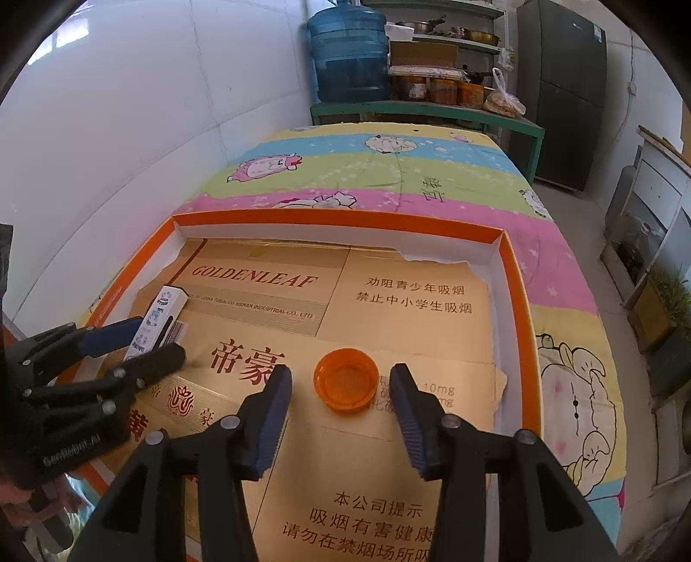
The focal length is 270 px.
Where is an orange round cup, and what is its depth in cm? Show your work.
Pixel: (346, 375)
Endpoints: (313, 380), (378, 380)
Apparent size = 378 - 313 = 65 px
Physical size: about 3.0 cm
Distance = focal length * physical size / apparent size = 270 * 3.0 / 65 = 12.5 cm
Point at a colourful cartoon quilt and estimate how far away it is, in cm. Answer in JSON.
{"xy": [442, 172], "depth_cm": 29.2}
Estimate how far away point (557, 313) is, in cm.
14.6
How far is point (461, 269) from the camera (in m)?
0.17
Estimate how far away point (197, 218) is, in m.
0.22
